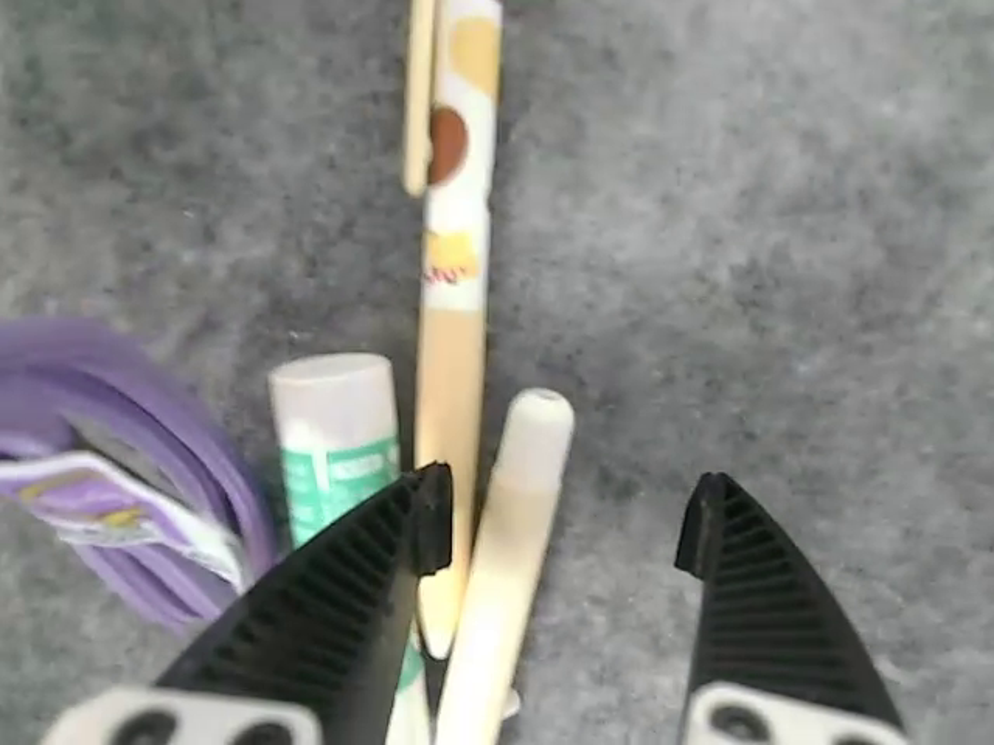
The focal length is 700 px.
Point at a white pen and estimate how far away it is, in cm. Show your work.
Position in the image: (524, 467)
Opposite edges: (470, 562), (539, 577)
Apparent span = sqrt((539 - 470)**2 + (577 - 562)**2) = 71 px
Physical span ~ 1.3 cm
Depth = focal length * physical span / apparent span = 700 * 1.3 / 71 = 12.8 cm
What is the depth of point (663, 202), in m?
0.125
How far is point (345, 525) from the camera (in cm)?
10.6
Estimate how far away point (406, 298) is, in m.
0.130
